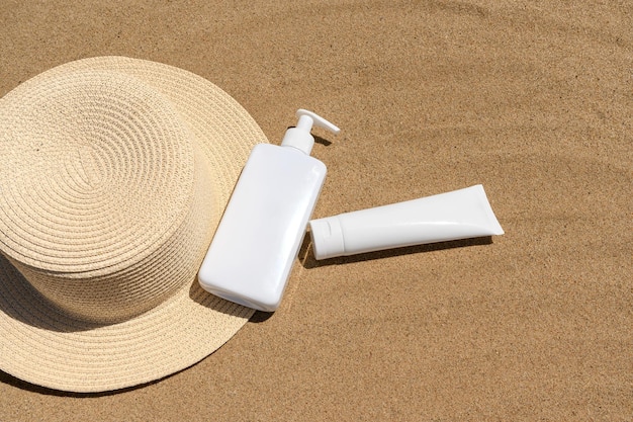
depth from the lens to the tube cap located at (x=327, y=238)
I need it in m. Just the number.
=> 0.827
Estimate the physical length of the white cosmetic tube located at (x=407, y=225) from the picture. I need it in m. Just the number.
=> 0.179
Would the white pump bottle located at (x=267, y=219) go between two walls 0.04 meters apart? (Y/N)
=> N
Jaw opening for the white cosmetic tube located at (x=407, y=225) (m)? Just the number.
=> 0.043
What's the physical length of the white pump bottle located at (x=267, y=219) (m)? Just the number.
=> 0.191
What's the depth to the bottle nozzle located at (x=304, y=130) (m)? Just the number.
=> 0.833
